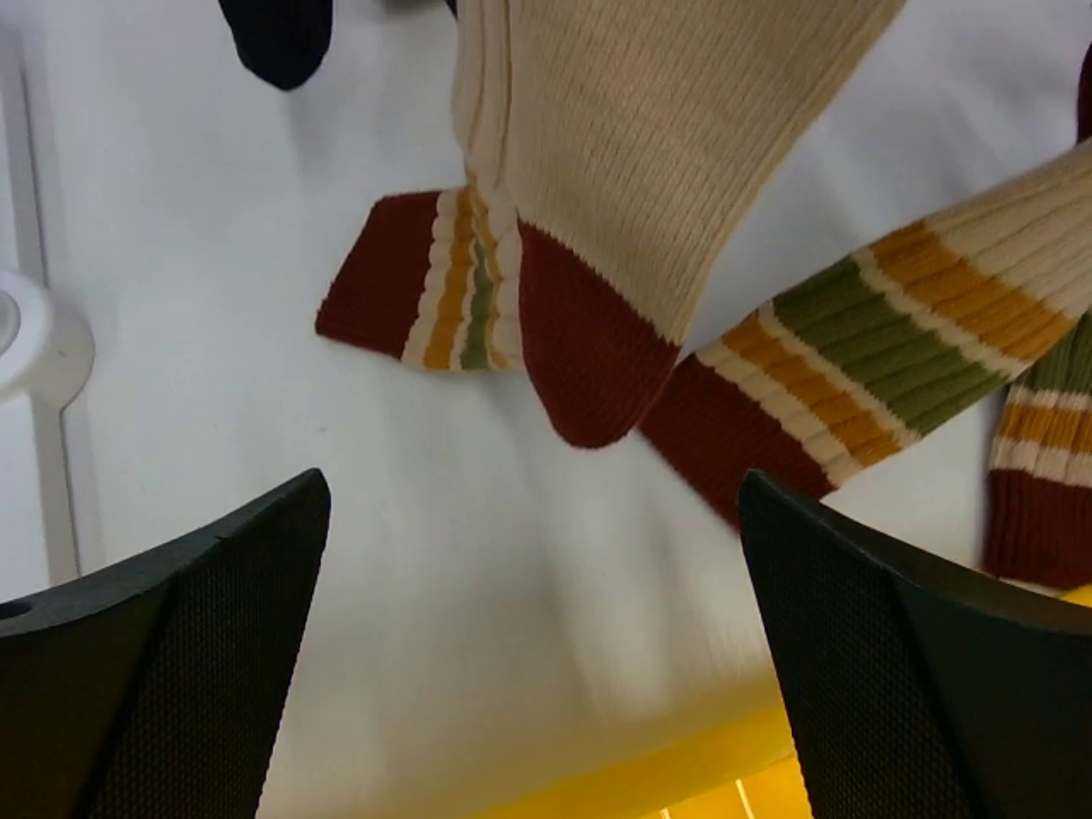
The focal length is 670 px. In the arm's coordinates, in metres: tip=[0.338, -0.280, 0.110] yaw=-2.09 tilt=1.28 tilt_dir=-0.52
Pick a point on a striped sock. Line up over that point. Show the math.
Striped sock: pixel (847, 367)
Going straight down, the gripper lands at: (535, 572)
Offset right in the image ≈ 0.098 m
Offset up in the image ≈ 0.052 m
Image right, in the arm's axes = (cos(yaw), sin(yaw)) = (cos(-2.09), sin(-2.09)) = (-0.496, -0.868)
Image up, in the arm's axes = (-sin(yaw), cos(yaw)) = (0.868, -0.496)
Move = offset right × image right + offset up × image up = 0.098 × (-0.496, -0.868) + 0.052 × (0.868, -0.496) = (-0.003, -0.111) m
Target = tip + move = (0.338, -0.280) + (-0.003, -0.111) = (0.335, -0.391) m
Distance to move = √((-0.003)² + (-0.111)²) = 0.111 m
Lined up to begin with (within 0.02 m)? 0.111 ≥ 0.02, so no
